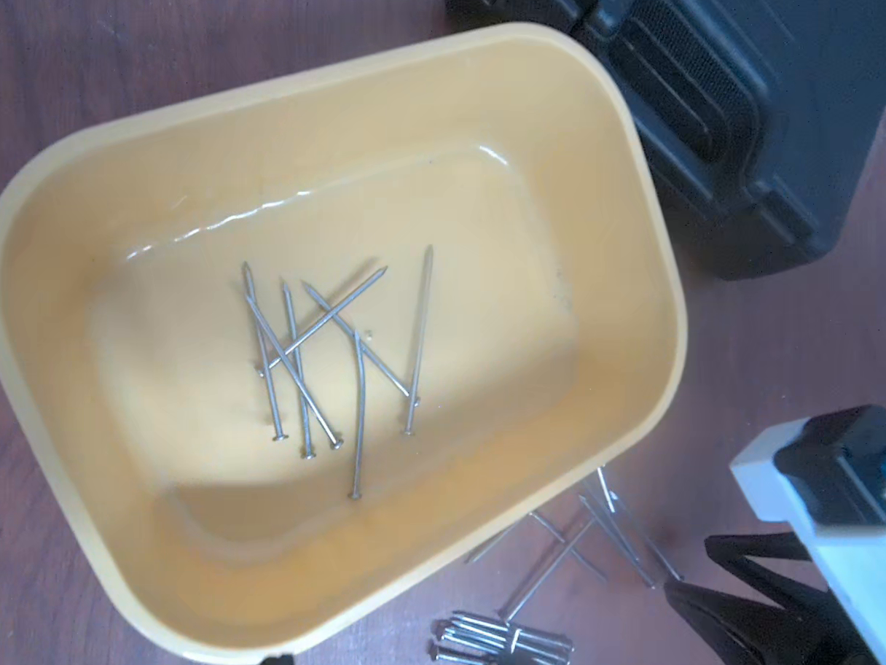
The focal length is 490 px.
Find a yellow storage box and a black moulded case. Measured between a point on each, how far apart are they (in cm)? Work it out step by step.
Yellow storage box: at (605, 365), depth ≈ 24.5 cm
Black moulded case: at (732, 92), depth ≈ 23.4 cm
Difference in the image plane ≈ 13.5 cm
Depth difference = 24.5 - 23.4 = 1.1 cm
Distance = √(difference in the image plane² + depth difference²) = √(13.5² + 1.1²) = 13.5 cm
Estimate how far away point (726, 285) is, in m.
0.32
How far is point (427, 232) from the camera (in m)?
0.25
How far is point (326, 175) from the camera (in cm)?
22.7
